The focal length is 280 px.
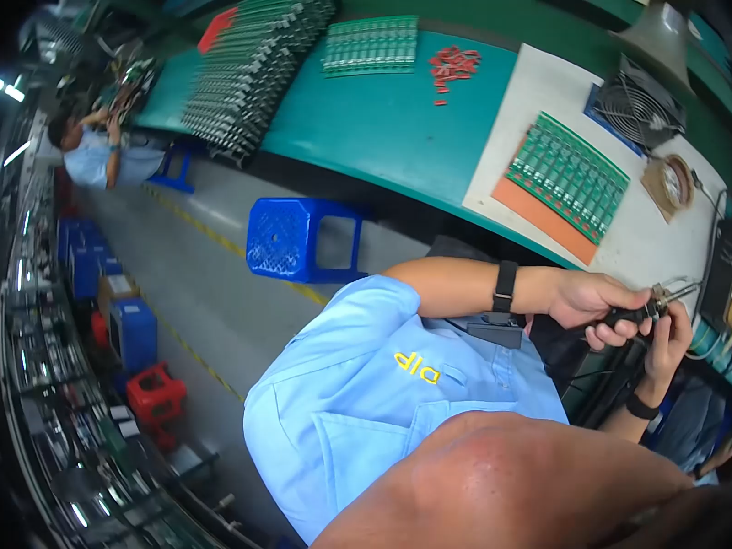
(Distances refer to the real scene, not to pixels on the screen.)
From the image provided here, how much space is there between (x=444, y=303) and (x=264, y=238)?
69.6 centimetres

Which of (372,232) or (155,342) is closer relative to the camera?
(372,232)

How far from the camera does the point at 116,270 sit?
1.682 meters

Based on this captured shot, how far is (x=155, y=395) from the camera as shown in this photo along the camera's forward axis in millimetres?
1471

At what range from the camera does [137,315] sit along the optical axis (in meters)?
1.716

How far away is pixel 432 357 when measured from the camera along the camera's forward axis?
260mm

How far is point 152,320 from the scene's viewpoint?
5.881 ft

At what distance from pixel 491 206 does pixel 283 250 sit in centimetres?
67.3

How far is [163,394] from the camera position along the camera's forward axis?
153.6 cm

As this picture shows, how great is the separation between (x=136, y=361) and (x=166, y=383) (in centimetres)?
32.8

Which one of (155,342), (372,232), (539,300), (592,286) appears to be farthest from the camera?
(155,342)

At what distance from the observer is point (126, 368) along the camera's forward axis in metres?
1.554

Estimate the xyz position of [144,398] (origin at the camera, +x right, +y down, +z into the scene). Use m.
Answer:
(-1.561, 0.870, 1.371)

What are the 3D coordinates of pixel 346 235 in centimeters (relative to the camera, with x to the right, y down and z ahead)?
(-8.5, -17.1, 124.2)

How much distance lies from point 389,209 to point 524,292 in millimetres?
919

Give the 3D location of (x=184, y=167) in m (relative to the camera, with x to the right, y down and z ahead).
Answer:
(-1.204, -0.695, 1.473)

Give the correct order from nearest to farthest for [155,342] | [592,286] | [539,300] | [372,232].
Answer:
[592,286] < [539,300] < [372,232] < [155,342]

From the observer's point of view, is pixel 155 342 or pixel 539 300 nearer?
pixel 539 300

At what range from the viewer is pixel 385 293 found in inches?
12.95

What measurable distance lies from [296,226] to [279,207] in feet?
0.286

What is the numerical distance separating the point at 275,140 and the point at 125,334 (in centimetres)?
207.0

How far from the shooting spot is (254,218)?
2.869 ft
